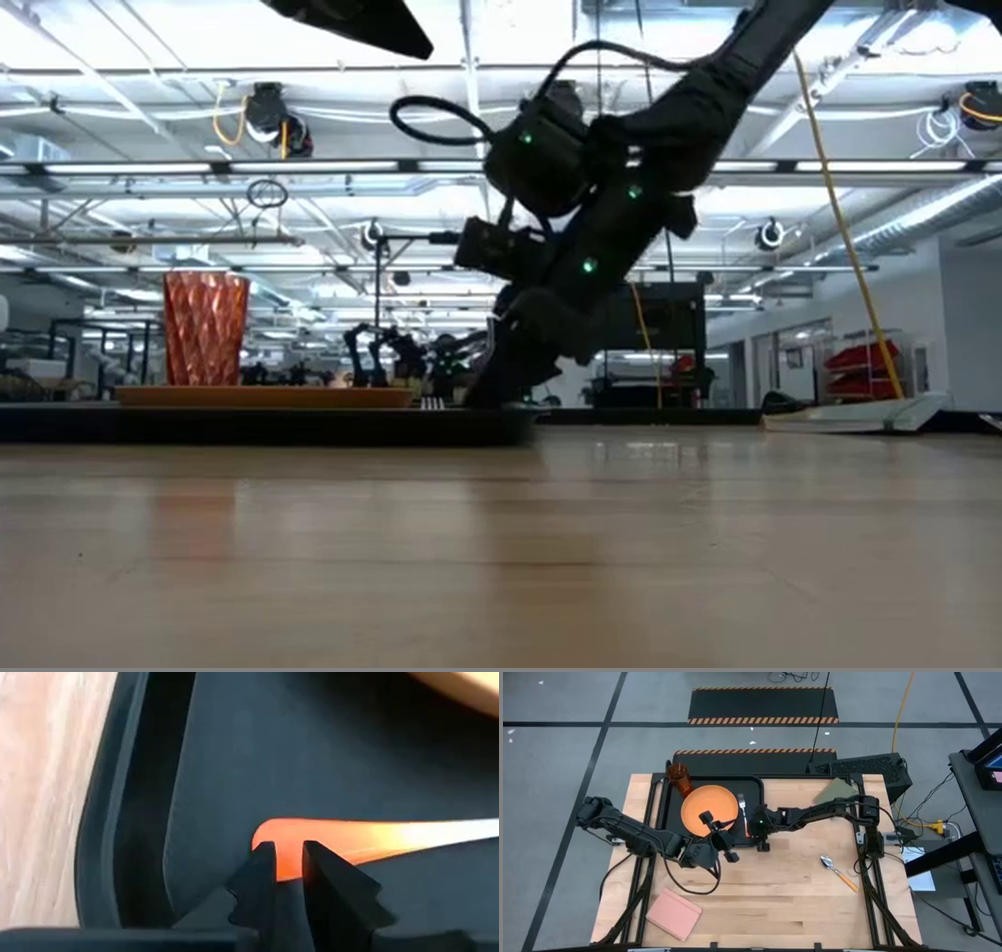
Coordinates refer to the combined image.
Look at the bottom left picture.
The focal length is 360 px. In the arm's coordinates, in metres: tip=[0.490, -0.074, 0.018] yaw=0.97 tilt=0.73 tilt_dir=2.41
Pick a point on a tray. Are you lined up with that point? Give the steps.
Tray: pixel (135, 781)
Where the gripper would land if it went straight down: (278, 860)
Error right in the picture ≈ -0.047 m
Error up in the picture ≈ 0.020 m
Picture right, in the arm's axes = (cos(yaw), sin(yaw)) = (cos(0.97), sin(0.97)) = (0.565, 0.825)
Picture up, in the arm's axes = (-sin(yaw), cos(yaw)) = (-0.825, 0.565)
Move = error right × picture right + error up × picture up = -0.047 × (0.565, 0.825) + 0.020 × (-0.825, 0.565) = (-0.043, -0.027) m
Target = tip + move = (0.490, -0.074) + (-0.043, -0.027) = (0.447, -0.101) m
Length of the move = √((-0.043)² + (-0.027)²) = 0.051 m
Lined up (within 0.02 m)? 0.051 ≥ 0.02, so no
